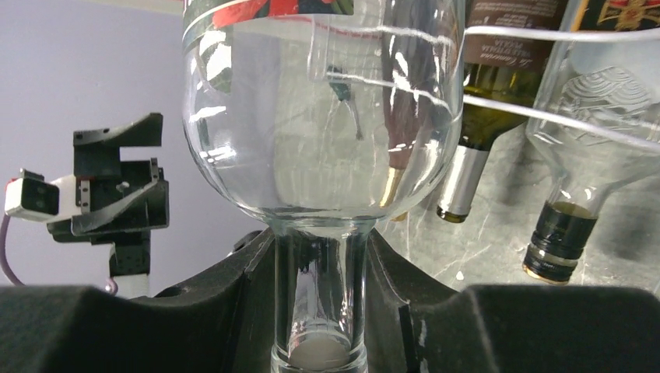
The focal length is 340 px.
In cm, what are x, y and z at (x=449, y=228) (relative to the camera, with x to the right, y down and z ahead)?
(12.4, 4.7, 36.9)

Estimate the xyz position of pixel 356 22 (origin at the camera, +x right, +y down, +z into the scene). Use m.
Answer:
(0.005, -0.037, 0.077)

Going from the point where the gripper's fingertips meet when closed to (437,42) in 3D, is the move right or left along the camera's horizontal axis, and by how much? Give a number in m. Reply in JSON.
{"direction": "right", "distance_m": 0.031}

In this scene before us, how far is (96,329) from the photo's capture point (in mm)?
37

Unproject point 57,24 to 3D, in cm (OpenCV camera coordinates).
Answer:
(-58.9, -34.0, 70.7)

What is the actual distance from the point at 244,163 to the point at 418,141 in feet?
0.146

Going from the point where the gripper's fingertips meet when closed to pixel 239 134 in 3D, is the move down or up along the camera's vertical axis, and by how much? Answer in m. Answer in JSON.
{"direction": "up", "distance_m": 0.031}

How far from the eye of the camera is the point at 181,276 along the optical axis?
2.930 feet

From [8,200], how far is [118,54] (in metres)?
0.518

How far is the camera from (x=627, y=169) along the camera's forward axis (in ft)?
0.612

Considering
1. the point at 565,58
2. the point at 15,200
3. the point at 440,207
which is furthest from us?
the point at 15,200

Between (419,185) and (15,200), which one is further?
(15,200)

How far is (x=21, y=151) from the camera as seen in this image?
71.0 centimetres

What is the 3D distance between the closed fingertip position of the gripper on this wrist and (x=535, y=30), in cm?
14.4

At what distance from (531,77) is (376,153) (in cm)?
19.8

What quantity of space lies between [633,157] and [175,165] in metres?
0.874

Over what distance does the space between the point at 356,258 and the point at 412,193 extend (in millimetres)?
26

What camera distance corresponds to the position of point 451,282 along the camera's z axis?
1.212ft

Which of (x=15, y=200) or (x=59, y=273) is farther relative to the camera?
(x=59, y=273)

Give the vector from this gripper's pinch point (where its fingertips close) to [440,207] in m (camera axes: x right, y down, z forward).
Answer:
(0.098, 0.002, 0.149)

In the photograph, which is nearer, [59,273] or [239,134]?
[239,134]

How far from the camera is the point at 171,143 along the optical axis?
83.5cm

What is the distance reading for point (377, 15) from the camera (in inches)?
3.06

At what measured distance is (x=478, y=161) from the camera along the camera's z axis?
273mm

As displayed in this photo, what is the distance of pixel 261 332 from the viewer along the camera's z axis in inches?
3.81

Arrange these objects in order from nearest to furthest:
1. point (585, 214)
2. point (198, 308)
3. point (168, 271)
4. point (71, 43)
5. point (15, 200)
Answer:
point (198, 308) < point (585, 214) < point (15, 200) < point (71, 43) < point (168, 271)

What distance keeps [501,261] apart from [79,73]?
89.1 cm
